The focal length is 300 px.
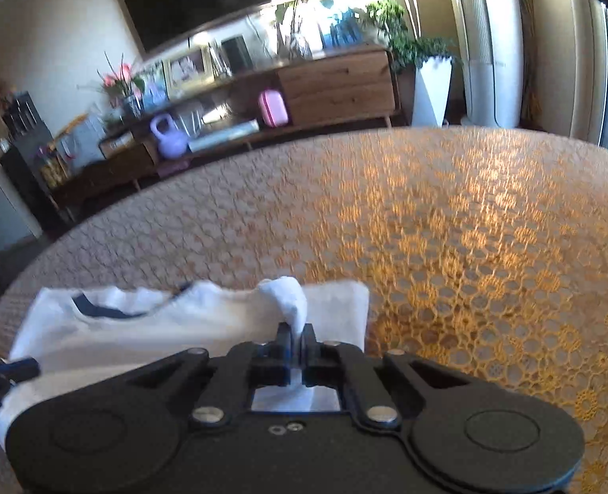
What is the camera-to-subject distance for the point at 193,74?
1.36m

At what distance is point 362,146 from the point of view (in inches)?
12.81

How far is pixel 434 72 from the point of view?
1062 millimetres

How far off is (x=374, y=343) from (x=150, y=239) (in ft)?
0.86

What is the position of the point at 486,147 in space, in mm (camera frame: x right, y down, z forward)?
(205, -114, 272)

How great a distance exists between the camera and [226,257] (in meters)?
0.24

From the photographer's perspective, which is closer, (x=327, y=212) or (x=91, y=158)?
(x=327, y=212)

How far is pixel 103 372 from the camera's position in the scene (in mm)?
158

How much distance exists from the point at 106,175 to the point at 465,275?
75.70 inches

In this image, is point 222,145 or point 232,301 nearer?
point 232,301

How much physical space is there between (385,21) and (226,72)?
0.86m

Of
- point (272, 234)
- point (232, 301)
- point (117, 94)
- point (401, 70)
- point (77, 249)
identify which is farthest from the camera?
point (117, 94)

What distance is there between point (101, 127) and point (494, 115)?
2174 mm

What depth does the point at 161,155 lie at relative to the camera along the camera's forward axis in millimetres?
1434

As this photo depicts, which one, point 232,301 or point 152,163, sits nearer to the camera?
point 232,301

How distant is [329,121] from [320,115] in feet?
0.17

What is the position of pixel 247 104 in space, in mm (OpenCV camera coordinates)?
(-303, -790, 1467)

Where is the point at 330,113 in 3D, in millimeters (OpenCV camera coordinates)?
(123, -614, 1249)

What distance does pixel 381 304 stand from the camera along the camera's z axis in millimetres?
172

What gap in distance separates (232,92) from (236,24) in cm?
40.9

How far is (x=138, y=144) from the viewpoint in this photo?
1359 millimetres

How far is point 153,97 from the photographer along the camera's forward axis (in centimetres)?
140.8

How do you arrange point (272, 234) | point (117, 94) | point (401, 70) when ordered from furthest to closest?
1. point (117, 94)
2. point (401, 70)
3. point (272, 234)
